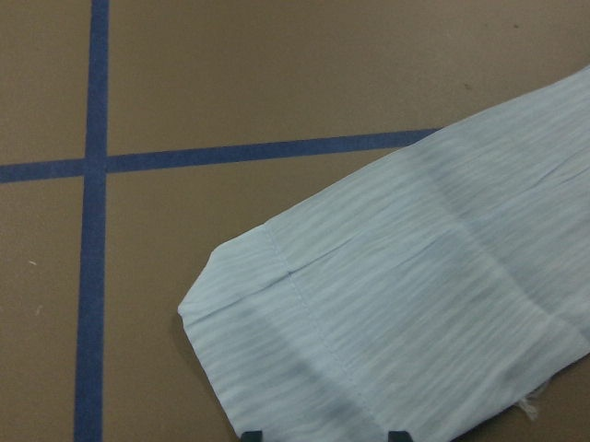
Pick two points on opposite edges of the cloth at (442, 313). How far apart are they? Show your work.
True size ≈ 12.1 cm
Edges: (369, 165), (493, 414)
Size in pixels = √((493 − 369)² + (414 − 165)²) = 278 px
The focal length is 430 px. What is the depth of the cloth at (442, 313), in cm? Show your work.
Distance = focal length × true size ÷ size in pixels = 430 × 12.1 ÷ 278 = 18.7 cm
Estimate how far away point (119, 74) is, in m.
0.231
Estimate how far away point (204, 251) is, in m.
0.193
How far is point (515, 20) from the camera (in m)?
0.282
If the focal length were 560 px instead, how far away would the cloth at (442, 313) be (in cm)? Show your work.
Distance = focal length × true size ÷ size in pixels = 560 × 12.1 ÷ 278 = 24.4 cm
